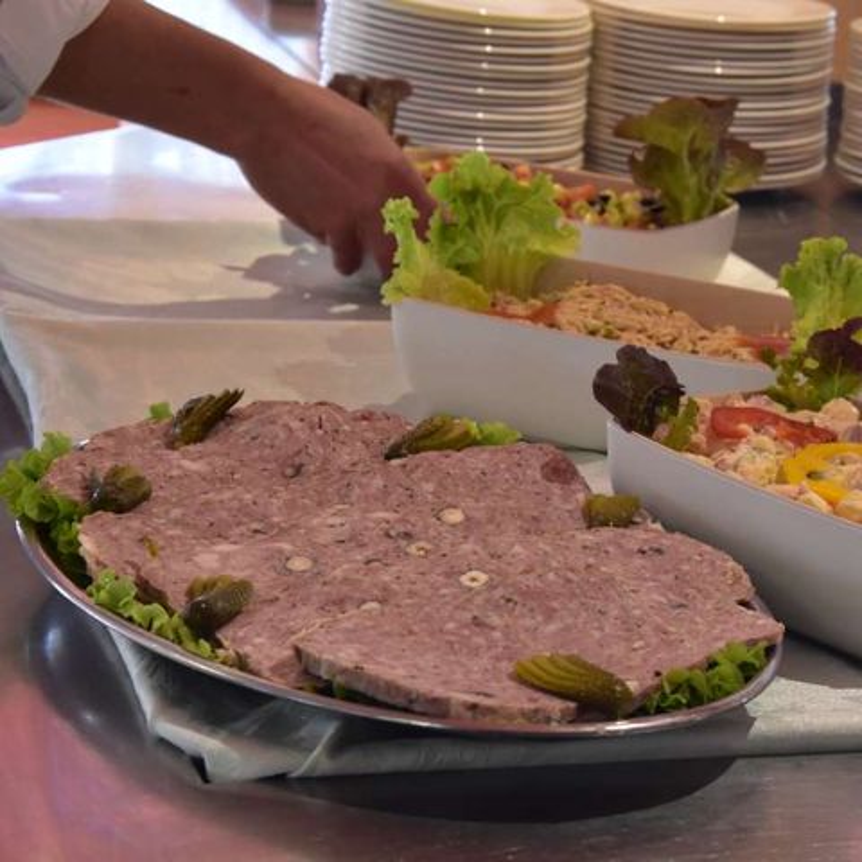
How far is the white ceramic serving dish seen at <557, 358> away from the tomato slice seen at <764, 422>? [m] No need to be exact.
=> 0.2 metres
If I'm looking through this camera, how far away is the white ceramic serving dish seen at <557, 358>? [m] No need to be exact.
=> 1.9 metres
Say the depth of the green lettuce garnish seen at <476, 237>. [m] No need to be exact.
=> 2.1 metres
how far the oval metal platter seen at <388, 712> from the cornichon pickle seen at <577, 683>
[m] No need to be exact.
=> 0.1 metres
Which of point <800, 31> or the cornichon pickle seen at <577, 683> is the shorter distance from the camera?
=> the cornichon pickle seen at <577, 683>
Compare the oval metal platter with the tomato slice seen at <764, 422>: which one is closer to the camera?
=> the oval metal platter
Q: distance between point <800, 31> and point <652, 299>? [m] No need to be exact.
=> 0.8 metres
